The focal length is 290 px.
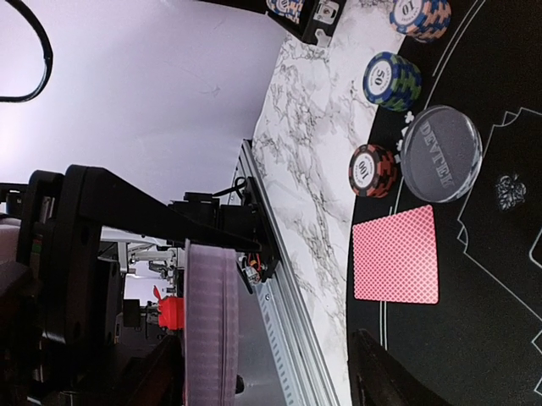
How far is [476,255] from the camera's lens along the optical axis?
130 millimetres

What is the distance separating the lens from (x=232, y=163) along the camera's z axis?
0.683m

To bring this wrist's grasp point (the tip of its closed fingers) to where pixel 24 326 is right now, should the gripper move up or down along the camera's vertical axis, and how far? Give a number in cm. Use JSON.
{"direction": "up", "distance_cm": 1.9}

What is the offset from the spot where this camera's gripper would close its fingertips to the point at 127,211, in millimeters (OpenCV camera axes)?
(-53, -48, 9)

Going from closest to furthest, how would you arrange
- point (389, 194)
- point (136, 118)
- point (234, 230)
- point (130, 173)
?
point (389, 194) < point (234, 230) < point (136, 118) < point (130, 173)

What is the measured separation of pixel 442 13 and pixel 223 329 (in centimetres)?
21.3

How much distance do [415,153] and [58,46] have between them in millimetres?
607

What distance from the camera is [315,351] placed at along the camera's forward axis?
0.285 meters

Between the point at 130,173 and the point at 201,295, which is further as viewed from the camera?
the point at 130,173

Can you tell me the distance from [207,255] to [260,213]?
1.254 ft

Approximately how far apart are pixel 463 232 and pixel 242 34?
0.494 m

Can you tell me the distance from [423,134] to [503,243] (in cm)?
8.5

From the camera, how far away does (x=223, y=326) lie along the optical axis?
3.18 inches

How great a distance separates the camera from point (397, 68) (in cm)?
16.6

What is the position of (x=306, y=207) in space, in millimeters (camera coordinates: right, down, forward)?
(50, 8, 336)

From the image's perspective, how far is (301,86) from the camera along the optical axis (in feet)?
1.214

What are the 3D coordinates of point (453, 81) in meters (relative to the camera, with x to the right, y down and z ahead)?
(0.120, -0.075, 0.147)

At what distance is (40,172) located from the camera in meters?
0.094

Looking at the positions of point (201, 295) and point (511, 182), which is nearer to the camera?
point (201, 295)

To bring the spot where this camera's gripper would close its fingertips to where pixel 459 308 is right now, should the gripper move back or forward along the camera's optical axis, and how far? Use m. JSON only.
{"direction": "forward", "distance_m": 0.042}

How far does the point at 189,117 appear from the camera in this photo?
58.0 centimetres

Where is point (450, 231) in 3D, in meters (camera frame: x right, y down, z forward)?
(0.111, 0.018, 0.150)

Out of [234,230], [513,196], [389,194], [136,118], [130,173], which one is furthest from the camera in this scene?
[130,173]

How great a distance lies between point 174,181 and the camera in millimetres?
684

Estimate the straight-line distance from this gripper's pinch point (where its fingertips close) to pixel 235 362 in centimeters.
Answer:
1.7

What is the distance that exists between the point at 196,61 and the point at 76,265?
1.646 feet

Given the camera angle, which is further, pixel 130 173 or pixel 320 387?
pixel 130 173
